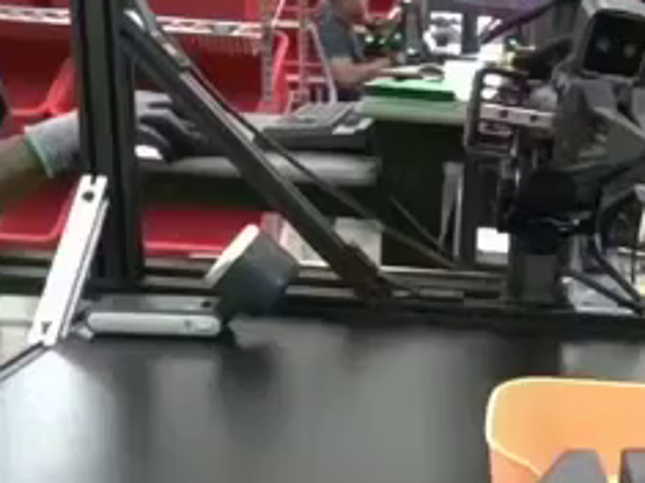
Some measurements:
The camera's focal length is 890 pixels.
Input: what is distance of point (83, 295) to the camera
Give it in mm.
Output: About 837mm.
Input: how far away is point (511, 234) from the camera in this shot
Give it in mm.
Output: It's roughly 773mm from the lens.
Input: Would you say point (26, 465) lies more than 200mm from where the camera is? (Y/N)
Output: Y
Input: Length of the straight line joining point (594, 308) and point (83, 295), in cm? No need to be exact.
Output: Somewhere around 46cm.
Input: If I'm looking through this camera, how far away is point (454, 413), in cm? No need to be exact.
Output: Roughly 61cm from the viewpoint.
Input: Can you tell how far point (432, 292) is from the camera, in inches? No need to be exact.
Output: It's roughly 33in from the lens.
